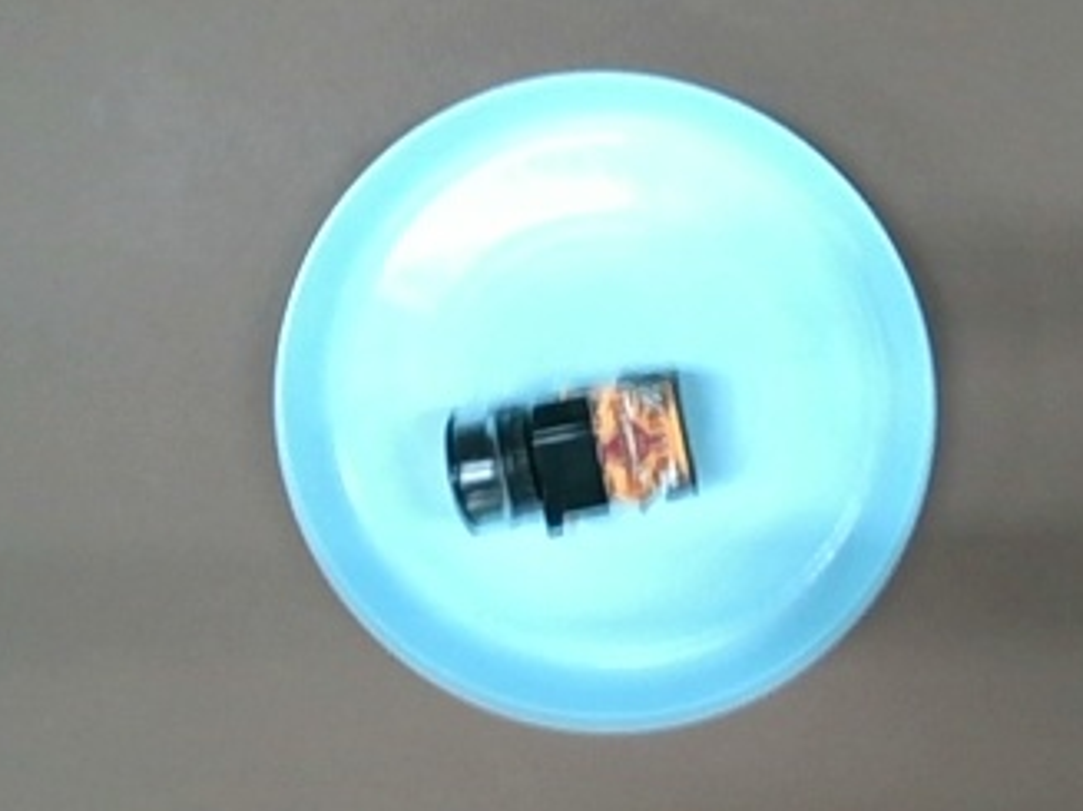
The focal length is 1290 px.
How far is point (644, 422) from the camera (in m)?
0.354
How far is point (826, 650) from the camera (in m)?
0.384
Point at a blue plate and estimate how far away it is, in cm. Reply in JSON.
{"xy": [571, 233], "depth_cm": 36.4}
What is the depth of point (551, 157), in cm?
35.9
